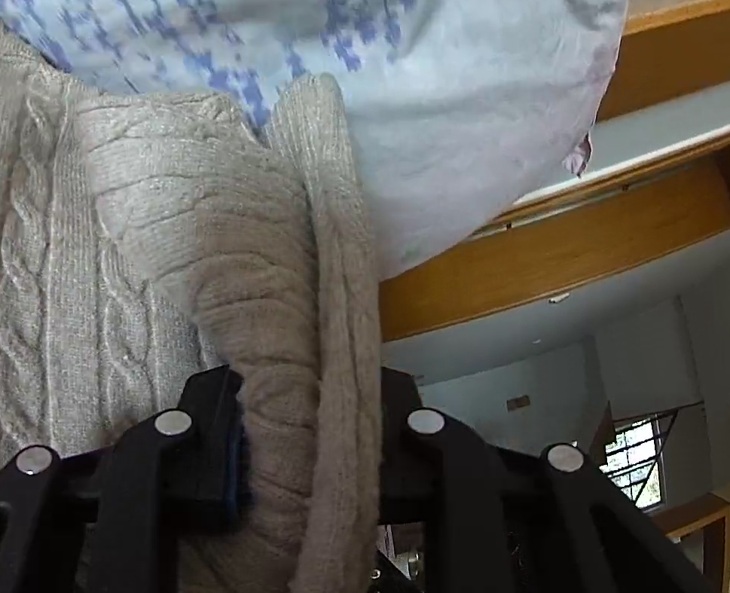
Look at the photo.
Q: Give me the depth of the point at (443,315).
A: About 162.6 cm
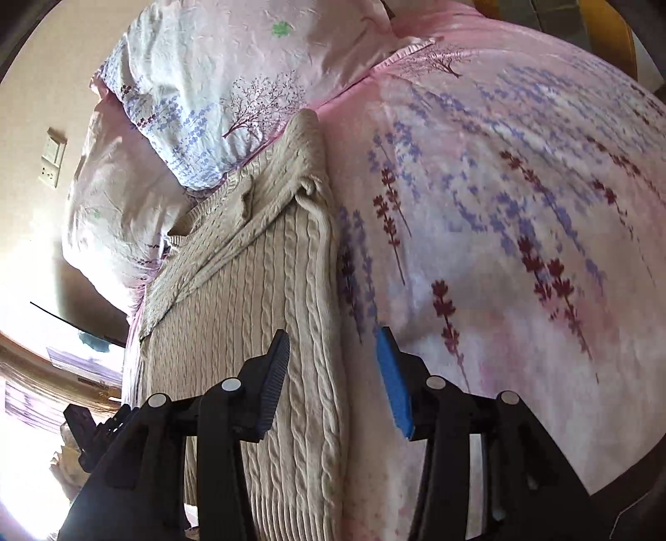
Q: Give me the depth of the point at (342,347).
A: About 14.5 cm
